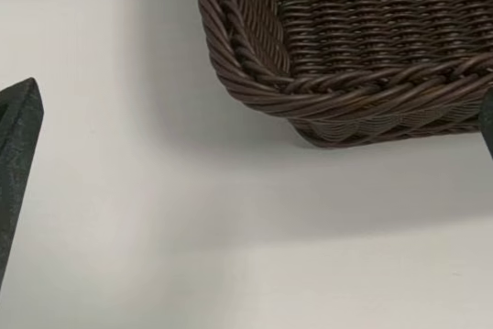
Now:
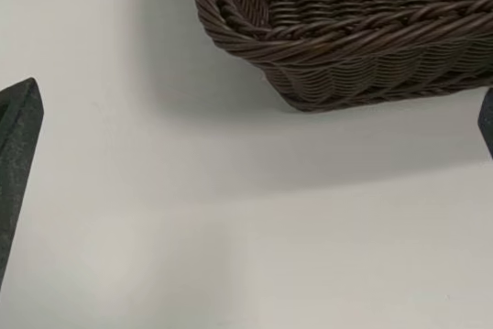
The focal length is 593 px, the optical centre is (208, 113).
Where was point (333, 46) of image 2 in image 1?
[367, 101]
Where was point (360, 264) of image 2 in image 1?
[384, 328]
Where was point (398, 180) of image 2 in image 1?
[425, 231]
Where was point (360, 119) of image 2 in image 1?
[383, 158]
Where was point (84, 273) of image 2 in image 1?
[81, 328]
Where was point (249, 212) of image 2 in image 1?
[261, 262]
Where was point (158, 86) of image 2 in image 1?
[161, 112]
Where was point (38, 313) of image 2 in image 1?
out of view
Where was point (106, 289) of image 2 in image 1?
out of view
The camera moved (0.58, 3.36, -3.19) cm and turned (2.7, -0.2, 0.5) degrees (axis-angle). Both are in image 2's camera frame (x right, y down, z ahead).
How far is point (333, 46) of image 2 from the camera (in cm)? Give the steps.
In image 1: (367, 101)
Lens distortion: small
With the camera's turn undone = (367, 101) rotated by (-2.7, 0.2, -0.5) degrees = (369, 128)
Disparity in y = 128 - 46 = 82 px
Pixels from centre = 128 - 113 = 15 px
Depth = (focal length × move down - pixels from centre × move ahead) / disparity = (593 × 3.36 - 15 × (-3.19)) / 82 = (1992.48 - (-47.85)) / 82 = 2040.33 / 82 = 24.9 cm
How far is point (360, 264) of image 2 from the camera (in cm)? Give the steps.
In image 1: (384, 328)
Lens distortion: small
With the camera's turn undone = (384, 328) rotated by (-2.7, 0.2, -0.5) degrees = (392, 359)
Disparity in y = 359 - 264 = 95 px
Pixels from centre = 359 - 113 = 246 px
Depth = (focal length × move down - pixels from centre × move ahead) / disparity = (593 × 3.36 - 246 × (-3.19)) / 95 = (1992.48 - (-784.74)) / 95 = 2777.22 / 95 = 29.2 cm
